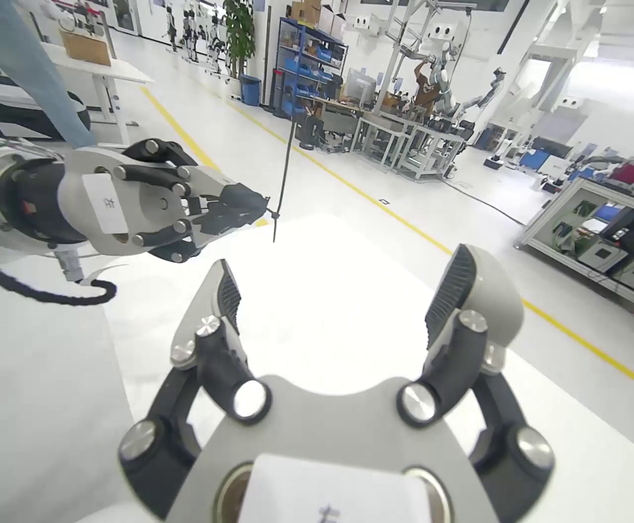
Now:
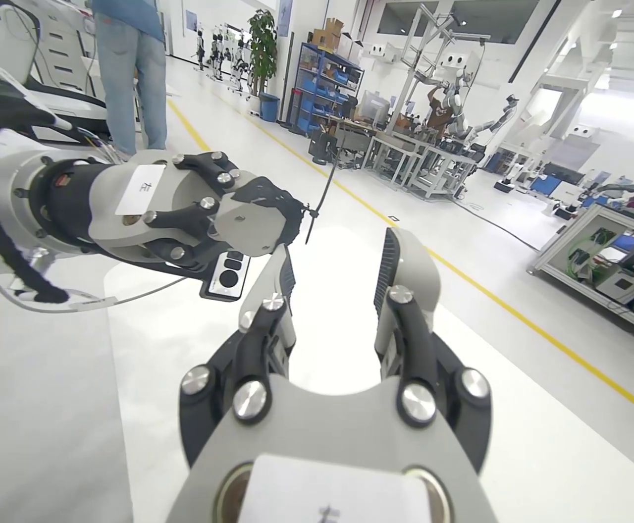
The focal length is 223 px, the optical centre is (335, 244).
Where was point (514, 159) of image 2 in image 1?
[503, 135]
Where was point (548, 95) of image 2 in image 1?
[537, 66]
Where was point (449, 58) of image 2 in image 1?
[437, 29]
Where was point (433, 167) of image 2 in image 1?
[422, 146]
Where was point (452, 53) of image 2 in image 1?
[439, 24]
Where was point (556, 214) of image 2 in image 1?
[544, 188]
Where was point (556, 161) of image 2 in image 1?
[545, 135]
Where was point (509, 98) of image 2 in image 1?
[496, 71]
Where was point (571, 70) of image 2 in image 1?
[561, 38]
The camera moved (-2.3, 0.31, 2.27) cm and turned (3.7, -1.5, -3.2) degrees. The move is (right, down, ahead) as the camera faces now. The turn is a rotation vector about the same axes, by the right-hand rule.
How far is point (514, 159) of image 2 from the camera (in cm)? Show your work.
In image 1: (503, 135)
Lens distortion: small
Without the rotation = (503, 135) rotated by (-3.7, 1.5, 3.2) degrees = (513, 160)
Parallax in x = 513 - 514 = -1 px, too small to triangulate
Depth ≈ 541.0 cm
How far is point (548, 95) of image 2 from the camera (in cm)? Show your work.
In image 1: (537, 66)
Lens distortion: small
Without the rotation = (537, 66) rotated by (-3.7, 1.5, 3.2) degrees = (547, 96)
Parallax in x = 547 - 548 = -1 px, too small to triangulate
Depth ≈ 455.8 cm
